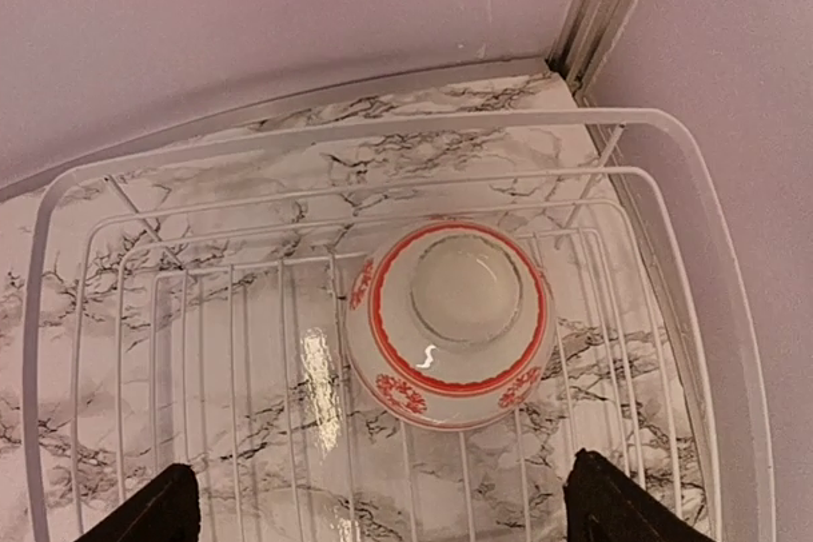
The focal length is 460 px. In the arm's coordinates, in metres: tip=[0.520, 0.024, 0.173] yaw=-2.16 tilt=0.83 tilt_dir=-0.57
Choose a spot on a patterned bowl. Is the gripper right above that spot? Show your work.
Patterned bowl: at (449, 319)
Spot straight below the gripper: (384, 456)
Error right in the picture ≈ 0.027 m
Error up in the picture ≈ 0.058 m
Picture right, in the arm's axes = (cos(yaw), sin(yaw)) = (cos(-2.16), sin(-2.16)) = (-0.556, -0.831)
Picture up, in the arm's axes = (-sin(yaw), cos(yaw)) = (0.831, -0.556)
Move = error right × picture right + error up × picture up = 0.027 × (-0.556, -0.831) + 0.058 × (0.831, -0.556) = (0.033, -0.055) m
New position = tip + move = (0.520, 0.024) + (0.033, -0.055) = (0.553, -0.031) m
Distance to move = √(0.033² + (-0.055)²) = 0.064 m
Lined up (within 0.02 m)? 0.064 ≥ 0.02, so no
